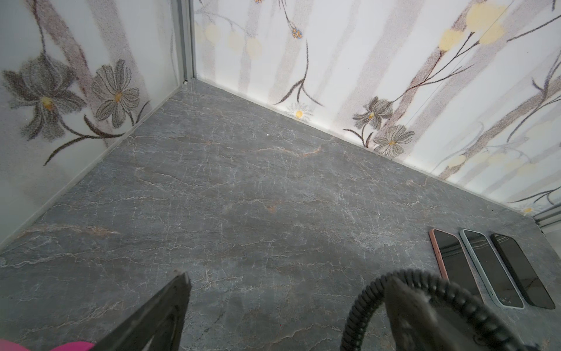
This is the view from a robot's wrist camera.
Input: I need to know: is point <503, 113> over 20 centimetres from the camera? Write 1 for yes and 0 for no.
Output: 1
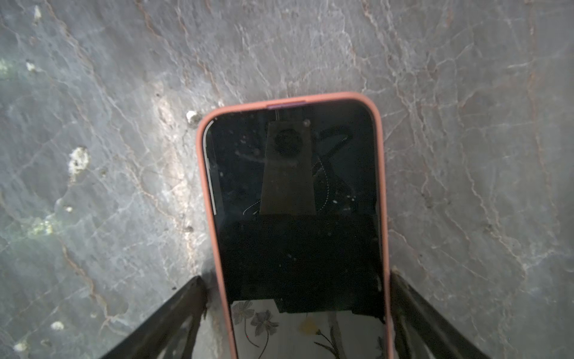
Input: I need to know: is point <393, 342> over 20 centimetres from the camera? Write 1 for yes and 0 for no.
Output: 0
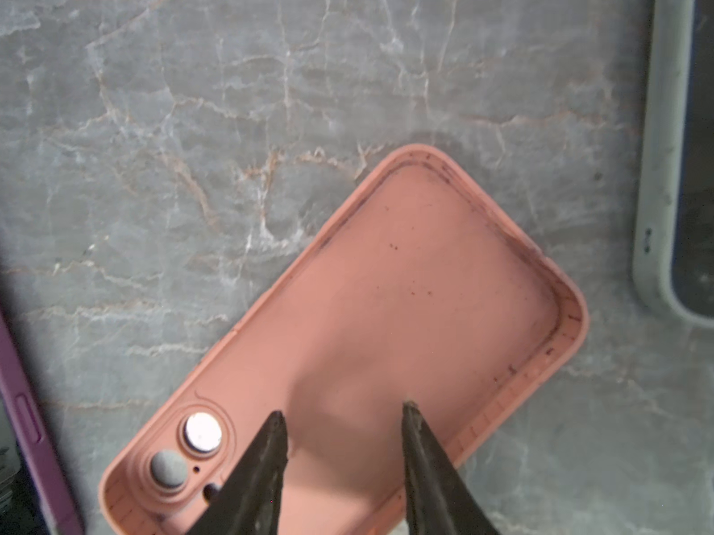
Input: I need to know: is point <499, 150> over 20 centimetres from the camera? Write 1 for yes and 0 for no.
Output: 0
